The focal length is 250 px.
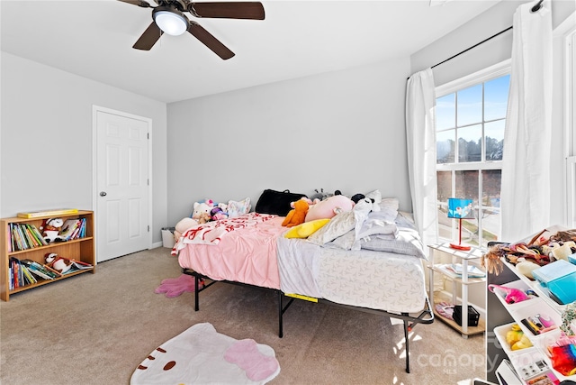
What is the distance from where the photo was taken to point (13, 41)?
8.30 ft

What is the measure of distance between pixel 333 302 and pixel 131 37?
3.04 m

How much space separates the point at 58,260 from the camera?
3.02 meters

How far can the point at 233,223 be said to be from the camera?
269cm

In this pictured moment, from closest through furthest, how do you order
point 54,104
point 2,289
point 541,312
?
point 541,312, point 2,289, point 54,104

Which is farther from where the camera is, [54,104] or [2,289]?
[54,104]

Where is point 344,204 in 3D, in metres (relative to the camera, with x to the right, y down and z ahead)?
(0.54, 0.11, 2.38)

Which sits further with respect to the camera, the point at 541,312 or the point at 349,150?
the point at 349,150

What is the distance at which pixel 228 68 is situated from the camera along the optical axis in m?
3.19

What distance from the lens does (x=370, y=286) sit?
1.62 meters

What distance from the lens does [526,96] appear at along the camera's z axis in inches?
64.5

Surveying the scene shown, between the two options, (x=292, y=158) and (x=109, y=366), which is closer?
(x=109, y=366)

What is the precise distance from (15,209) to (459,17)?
4.94 meters

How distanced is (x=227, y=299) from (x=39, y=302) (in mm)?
1854

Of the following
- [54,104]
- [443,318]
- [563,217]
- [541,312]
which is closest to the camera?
[541,312]

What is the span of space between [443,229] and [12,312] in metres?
4.21

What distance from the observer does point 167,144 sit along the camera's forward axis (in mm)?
4574

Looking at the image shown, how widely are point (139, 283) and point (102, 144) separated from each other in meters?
2.11

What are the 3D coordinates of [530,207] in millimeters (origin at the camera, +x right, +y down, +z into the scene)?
(1575, 99, 1624)

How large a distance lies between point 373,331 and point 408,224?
3.15 feet

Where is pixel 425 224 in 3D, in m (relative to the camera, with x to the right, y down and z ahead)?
(1.42, 0.33, 2.59)

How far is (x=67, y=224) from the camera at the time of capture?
10.3 feet

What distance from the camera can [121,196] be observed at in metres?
3.88
